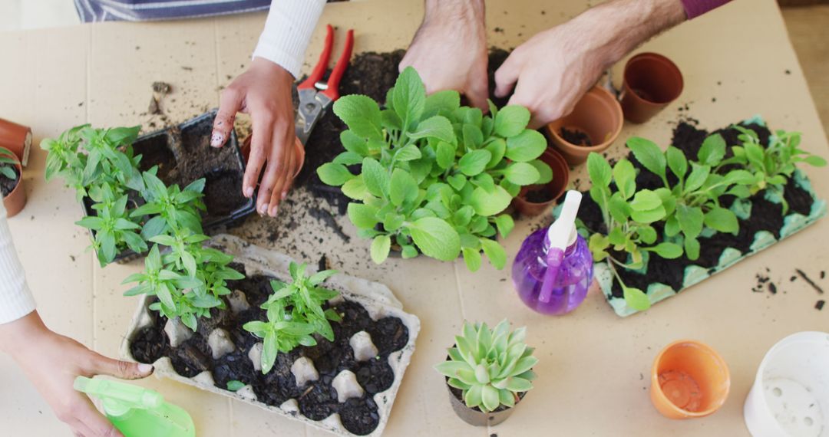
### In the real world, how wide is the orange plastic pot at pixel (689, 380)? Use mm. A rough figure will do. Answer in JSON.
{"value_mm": 80}

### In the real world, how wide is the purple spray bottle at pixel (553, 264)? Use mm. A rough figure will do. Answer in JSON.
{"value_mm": 73}

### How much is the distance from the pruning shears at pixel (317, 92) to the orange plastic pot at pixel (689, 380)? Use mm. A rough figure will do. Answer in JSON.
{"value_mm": 483}

